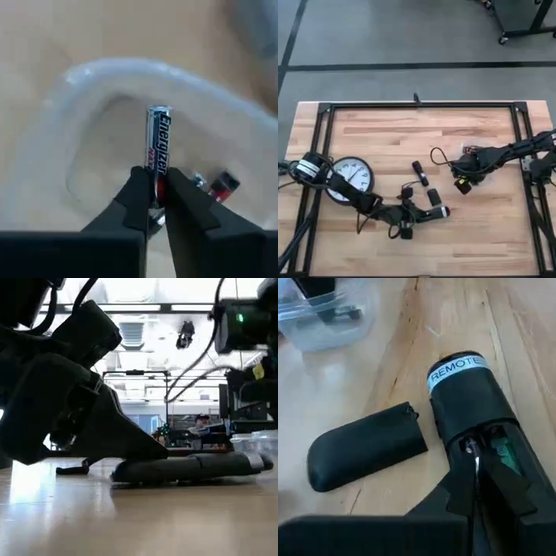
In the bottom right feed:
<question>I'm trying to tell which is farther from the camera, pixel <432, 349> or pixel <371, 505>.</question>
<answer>pixel <432, 349></answer>
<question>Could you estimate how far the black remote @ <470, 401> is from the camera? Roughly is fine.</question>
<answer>133 mm</answer>
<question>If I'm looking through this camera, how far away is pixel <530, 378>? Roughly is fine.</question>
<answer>167 mm</answer>
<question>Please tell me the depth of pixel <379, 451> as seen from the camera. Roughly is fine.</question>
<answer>147 mm</answer>
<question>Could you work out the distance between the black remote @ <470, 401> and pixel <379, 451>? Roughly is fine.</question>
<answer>59 mm</answer>
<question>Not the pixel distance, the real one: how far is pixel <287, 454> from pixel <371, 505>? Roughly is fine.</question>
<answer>76 mm</answer>
